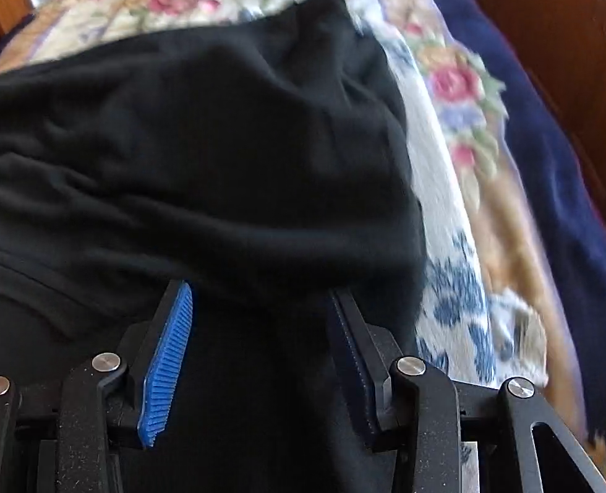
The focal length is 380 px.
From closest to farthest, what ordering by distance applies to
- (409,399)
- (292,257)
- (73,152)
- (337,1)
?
(409,399) < (292,257) < (73,152) < (337,1)

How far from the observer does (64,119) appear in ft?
0.595

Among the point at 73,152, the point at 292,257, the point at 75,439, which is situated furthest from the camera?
the point at 73,152

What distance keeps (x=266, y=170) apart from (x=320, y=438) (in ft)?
0.319

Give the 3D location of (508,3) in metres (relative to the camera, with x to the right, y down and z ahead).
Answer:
(0.918, -0.969, 1.203)

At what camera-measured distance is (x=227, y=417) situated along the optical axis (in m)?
0.118

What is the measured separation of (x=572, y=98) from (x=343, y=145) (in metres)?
1.305

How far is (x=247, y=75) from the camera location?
0.496ft

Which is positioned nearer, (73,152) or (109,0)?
(73,152)

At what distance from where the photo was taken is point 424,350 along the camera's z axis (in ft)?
0.434

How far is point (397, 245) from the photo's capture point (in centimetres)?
12.4

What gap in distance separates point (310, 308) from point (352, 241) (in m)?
0.026

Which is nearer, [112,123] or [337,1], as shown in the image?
[112,123]

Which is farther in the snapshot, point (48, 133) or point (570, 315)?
point (570, 315)

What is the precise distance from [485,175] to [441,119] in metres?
0.132

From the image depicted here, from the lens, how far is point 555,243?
16.67 inches

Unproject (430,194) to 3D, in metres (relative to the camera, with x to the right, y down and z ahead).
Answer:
(0.058, -0.022, 0.166)

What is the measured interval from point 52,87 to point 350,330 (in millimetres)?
219

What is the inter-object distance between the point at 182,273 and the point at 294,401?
0.202 feet

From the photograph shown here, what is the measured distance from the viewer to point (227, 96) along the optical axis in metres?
0.154

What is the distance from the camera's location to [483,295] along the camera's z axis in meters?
0.141

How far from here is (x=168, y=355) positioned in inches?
3.42

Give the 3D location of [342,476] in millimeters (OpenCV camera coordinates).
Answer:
(14, 72, 104)
